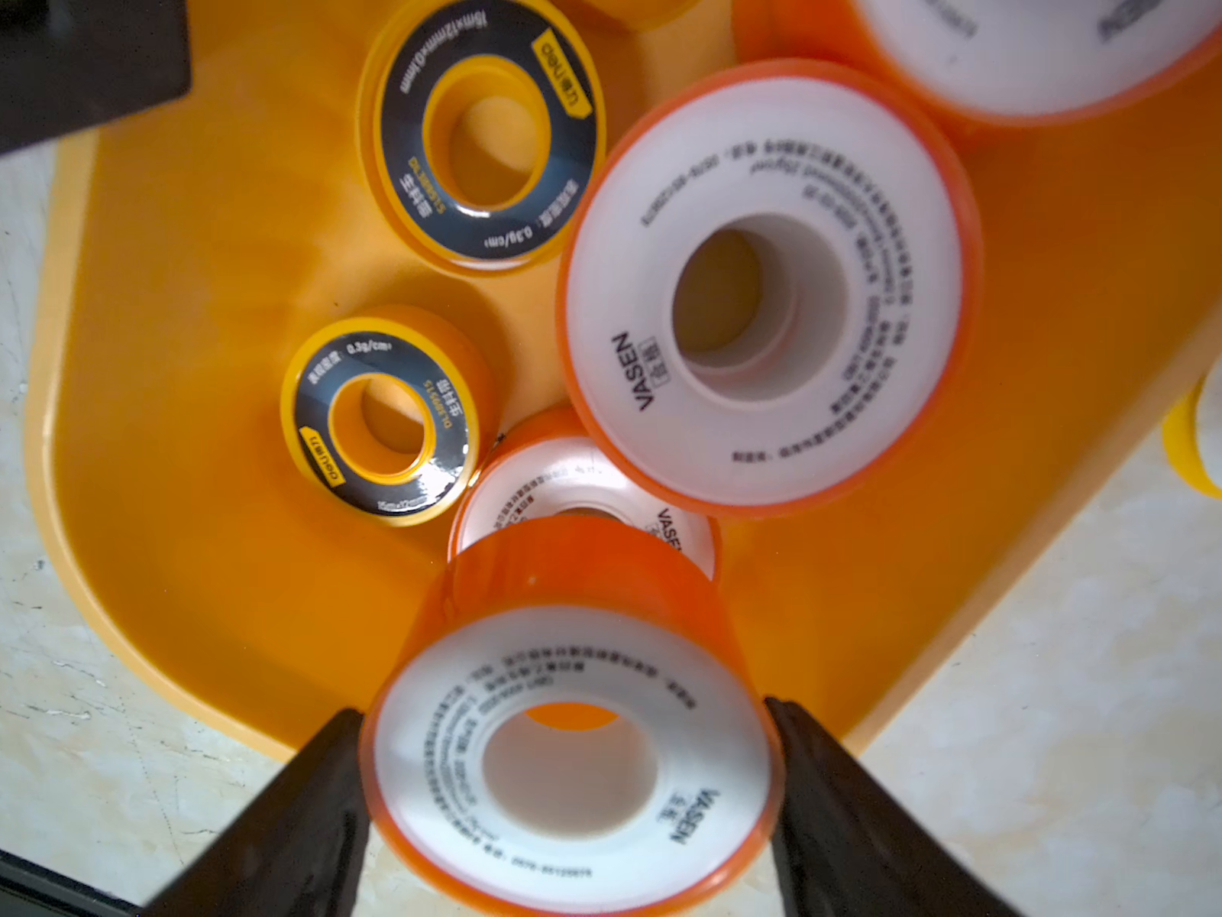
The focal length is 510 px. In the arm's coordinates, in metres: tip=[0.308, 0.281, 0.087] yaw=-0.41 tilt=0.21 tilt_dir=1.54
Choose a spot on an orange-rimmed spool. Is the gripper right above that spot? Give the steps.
Orange-rimmed spool: pixel (621, 816)
Going straight down, the gripper lands at: (571, 738)
Error right in the image ≈ 0.009 m
Error up in the image ≈ -0.003 m
Image right, in the arm's axes = (cos(yaw), sin(yaw)) = (cos(-0.41), sin(-0.41)) = (0.917, -0.399)
Image up, in the arm's axes = (-sin(yaw), cos(yaw)) = (0.399, 0.917)
Move = error right * image right + error up * image up = 0.009 * (0.917, -0.399) + (-0.003) * (0.399, 0.917) = (0.007, -0.006) m
Goal = tip + move = (0.308, 0.281) + (0.007, -0.006) = (0.315, 0.275) m
Length of the move = sqrt(0.007^2 + (-0.006)^2) = 0.009 m
Lined up (within 0.02 m)? 0.009 < 0.02, so yes
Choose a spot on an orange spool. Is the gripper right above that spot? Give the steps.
Orange spool: pixel (1003, 65)
Going straight down, the gripper lands at: (571, 738)
Error right in the image ≈ 0.066 m
Error up in the image ≈ 0.107 m
Image right, in the arm's axes = (cos(yaw), sin(yaw)) = (cos(-0.41), sin(-0.41)) = (0.917, -0.399)
Image up, in the arm's axes = (-sin(yaw), cos(yaw)) = (0.399, 0.917)
Move = error right * image right + error up * image up = 0.066 * (0.917, -0.399) + 0.107 * (0.399, 0.917) = (0.103, 0.072) m
Goal = tip + move = (0.308, 0.281) + (0.103, 0.072) = (0.411, 0.353) m
Length of the move = sqrt(0.103^2 + 0.072^2) = 0.126 m
Lined up (within 0.02 m)? 0.126 >= 0.02, so no
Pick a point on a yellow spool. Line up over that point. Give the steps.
Yellow spool: pixel (392, 361)
Going straight down, the gripper lands at: (571, 738)
Error right in the image ≈ -0.050 m
Error up in the image ≈ 0.058 m
Image right, in the arm's axes = (cos(yaw), sin(yaw)) = (cos(-0.41), sin(-0.41)) = (0.917, -0.399)
Image up, in the arm's axes = (-sin(yaw), cos(yaw)) = (0.399, 0.917)
Move = error right * image right + error up * image up = -0.050 * (0.917, -0.399) + 0.058 * (0.399, 0.917) = (-0.023, 0.073) m
Goal = tip + move = (0.308, 0.281) + (-0.023, 0.073) = (0.285, 0.354) m
Length of the move = sqrt((-0.023)^2 + 0.073^2) = 0.077 m
Lined up before the move (within 0.02 m)? 0.077 >= 0.02, so no
